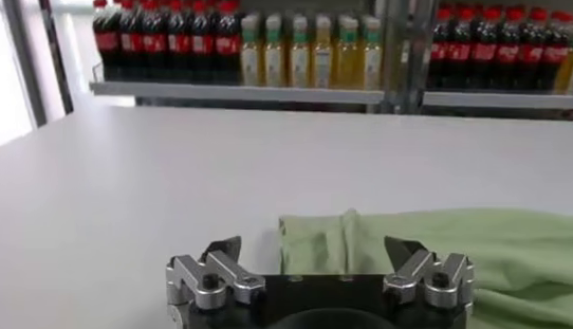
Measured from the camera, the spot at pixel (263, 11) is 127.3 cm away.
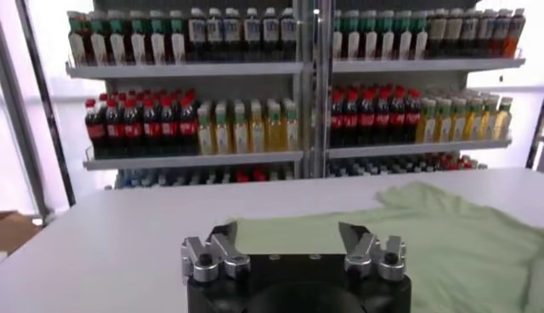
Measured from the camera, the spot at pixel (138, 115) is 111.4 cm away.
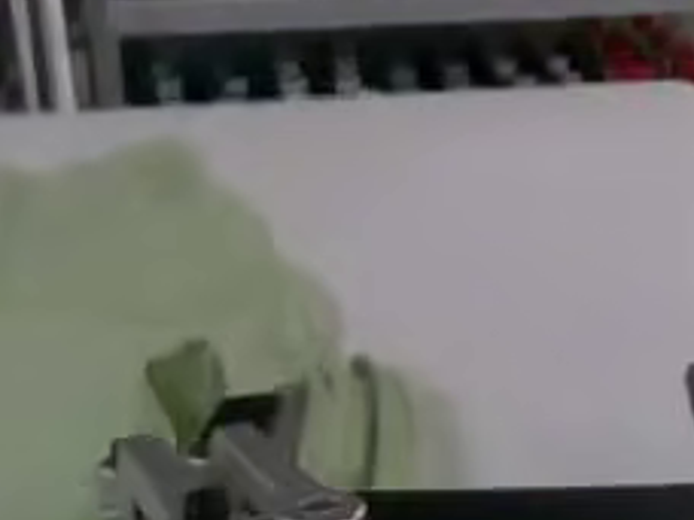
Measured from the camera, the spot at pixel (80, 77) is 96.5 cm away.
